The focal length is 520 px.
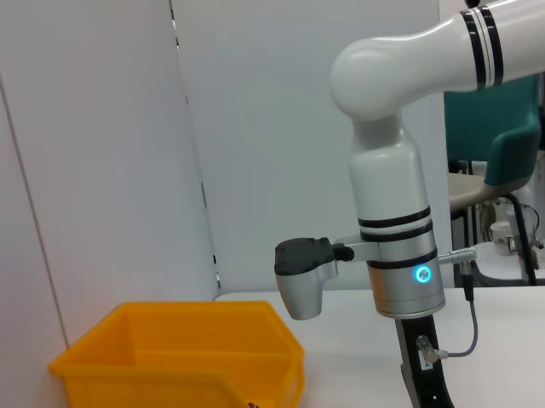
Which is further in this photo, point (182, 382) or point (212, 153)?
point (212, 153)

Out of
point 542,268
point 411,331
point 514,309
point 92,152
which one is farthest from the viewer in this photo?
point 542,268

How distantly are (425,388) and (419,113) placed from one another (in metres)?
0.452

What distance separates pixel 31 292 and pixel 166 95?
0.381m

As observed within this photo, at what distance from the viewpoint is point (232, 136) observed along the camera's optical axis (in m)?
0.846

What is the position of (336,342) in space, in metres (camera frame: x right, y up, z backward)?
(0.094, -0.184, -0.701)

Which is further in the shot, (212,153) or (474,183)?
(474,183)

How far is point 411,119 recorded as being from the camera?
0.779 metres

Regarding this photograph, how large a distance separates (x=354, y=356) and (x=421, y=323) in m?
0.246

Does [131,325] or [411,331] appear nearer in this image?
[411,331]

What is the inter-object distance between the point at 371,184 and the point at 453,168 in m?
1.527

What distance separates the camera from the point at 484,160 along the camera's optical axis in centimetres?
167.9

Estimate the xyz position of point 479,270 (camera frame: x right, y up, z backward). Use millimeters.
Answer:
(815, -249, -2010)

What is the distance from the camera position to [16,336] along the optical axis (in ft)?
1.513

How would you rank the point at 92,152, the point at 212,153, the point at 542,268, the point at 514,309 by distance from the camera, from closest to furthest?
the point at 92,152 → the point at 514,309 → the point at 212,153 → the point at 542,268

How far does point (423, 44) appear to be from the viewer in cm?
35.7

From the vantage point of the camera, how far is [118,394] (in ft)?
1.589

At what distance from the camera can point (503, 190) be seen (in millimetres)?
1379

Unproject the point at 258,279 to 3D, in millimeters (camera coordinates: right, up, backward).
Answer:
(-15, -130, -920)

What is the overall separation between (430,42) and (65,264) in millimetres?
399

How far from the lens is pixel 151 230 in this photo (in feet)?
2.325

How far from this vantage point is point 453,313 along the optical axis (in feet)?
2.410

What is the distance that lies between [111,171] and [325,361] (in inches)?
13.93
